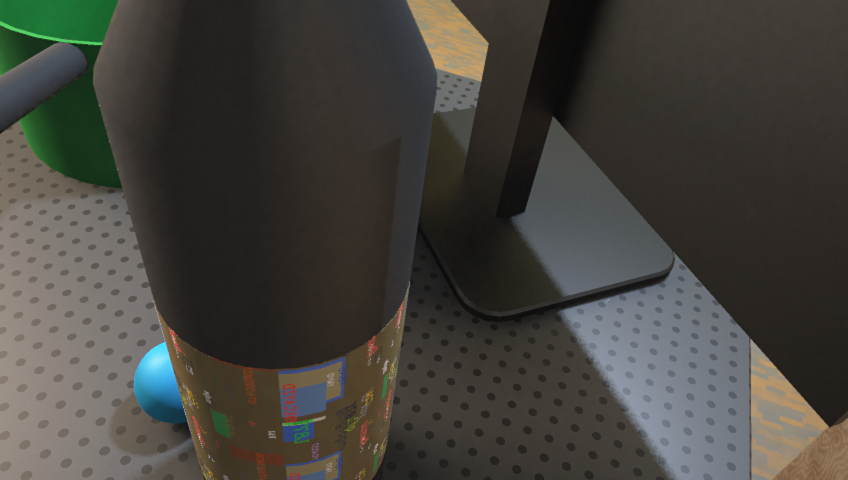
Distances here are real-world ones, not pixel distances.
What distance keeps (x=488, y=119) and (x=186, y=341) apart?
30.3 centimetres

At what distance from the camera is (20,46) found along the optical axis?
0.396 metres

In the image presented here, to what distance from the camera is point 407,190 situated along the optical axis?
17.6 centimetres

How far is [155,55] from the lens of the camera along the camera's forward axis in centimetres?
14.0

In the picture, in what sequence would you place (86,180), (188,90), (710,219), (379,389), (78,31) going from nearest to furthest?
(188,90), (379,389), (710,219), (86,180), (78,31)

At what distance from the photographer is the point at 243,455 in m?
0.238

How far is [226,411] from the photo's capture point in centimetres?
21.8

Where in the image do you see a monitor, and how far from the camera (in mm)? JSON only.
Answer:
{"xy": [678, 145], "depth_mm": 327}

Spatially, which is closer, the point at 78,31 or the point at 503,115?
the point at 503,115

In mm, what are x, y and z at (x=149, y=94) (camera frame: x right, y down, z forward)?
(-60, -32, 142)

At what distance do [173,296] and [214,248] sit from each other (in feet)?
0.109

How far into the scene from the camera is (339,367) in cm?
20.7

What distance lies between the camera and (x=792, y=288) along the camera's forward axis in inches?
11.07

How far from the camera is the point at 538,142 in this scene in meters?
0.436

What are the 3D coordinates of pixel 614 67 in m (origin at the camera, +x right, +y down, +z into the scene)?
(0.105, -0.095, 0.361)

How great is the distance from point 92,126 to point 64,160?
4.9cm

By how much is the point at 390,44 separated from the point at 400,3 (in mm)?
13
